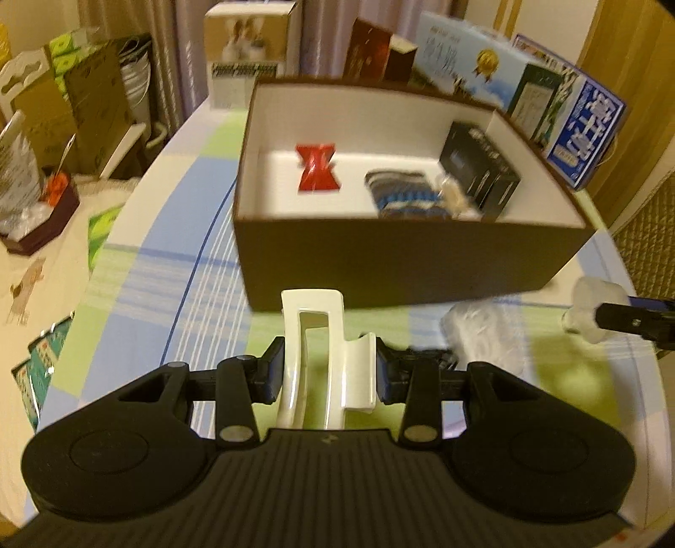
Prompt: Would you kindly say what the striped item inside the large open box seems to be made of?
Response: It seems to be made of knitted fabric.

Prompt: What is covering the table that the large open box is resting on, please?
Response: A checked tablecloth

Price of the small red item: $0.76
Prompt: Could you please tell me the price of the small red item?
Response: $0.76

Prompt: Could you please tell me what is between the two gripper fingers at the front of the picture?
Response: It is a glossy white object with a tall, looped shape.

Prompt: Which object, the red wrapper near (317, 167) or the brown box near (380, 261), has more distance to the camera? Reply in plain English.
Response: That would be the red wrapper.

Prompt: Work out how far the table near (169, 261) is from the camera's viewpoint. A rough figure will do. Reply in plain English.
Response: Around 30 centimeters.

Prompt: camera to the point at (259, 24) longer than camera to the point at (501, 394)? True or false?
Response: True.

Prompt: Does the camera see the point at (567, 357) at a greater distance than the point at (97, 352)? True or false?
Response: True.

